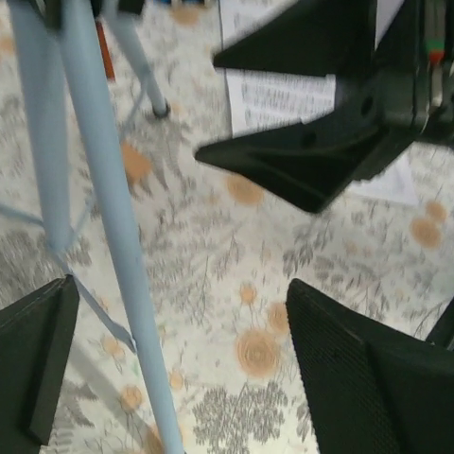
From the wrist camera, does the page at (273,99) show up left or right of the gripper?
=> Right.
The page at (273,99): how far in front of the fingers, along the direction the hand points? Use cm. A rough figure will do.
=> Still 36 cm.
